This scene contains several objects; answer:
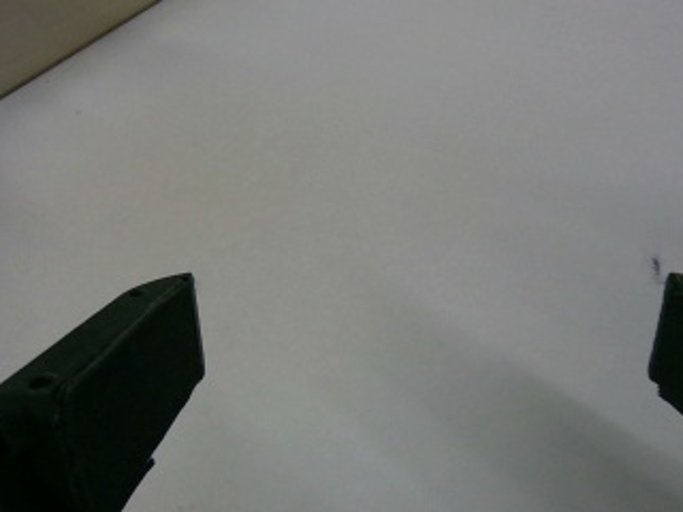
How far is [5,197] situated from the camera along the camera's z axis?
292 millimetres

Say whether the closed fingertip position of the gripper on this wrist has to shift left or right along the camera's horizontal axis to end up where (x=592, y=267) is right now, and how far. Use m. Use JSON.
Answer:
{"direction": "right", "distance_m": 0.065}

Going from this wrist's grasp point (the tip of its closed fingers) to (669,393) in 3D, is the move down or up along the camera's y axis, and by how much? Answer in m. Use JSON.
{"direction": "down", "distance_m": 0.019}

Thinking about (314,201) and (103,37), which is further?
(103,37)

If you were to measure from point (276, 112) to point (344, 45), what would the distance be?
66 mm

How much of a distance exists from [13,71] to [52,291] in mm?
247

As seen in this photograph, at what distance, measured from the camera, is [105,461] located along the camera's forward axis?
2.61 inches

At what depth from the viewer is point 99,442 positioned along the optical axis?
6.5 centimetres

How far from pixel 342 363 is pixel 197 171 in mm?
144

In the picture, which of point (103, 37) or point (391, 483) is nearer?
point (391, 483)

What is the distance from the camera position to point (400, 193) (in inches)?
7.71

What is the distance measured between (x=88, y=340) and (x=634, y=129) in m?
0.20

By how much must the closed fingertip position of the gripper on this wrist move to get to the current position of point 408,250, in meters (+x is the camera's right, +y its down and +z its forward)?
(0.007, -0.008, 0.065)

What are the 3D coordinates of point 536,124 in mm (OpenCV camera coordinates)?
(86, -57, 196)

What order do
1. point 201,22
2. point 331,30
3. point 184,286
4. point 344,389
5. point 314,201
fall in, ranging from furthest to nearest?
1. point 201,22
2. point 331,30
3. point 314,201
4. point 344,389
5. point 184,286

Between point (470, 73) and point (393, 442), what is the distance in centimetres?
18.4

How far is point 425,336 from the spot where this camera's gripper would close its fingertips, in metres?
0.05

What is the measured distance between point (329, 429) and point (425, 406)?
3.0cm

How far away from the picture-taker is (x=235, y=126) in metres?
0.27

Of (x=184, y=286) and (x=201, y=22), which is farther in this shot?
(x=201, y=22)

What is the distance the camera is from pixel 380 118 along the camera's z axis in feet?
0.76

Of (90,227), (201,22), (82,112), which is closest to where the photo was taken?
(90,227)

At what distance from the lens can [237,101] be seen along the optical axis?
282 millimetres

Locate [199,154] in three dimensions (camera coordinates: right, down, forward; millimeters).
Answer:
(-76, -55, 259)

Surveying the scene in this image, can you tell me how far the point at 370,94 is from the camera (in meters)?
0.25

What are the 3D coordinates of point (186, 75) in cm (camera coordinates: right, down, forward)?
(-10.4, -12.2, 32.3)

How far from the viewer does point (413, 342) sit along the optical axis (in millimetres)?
152
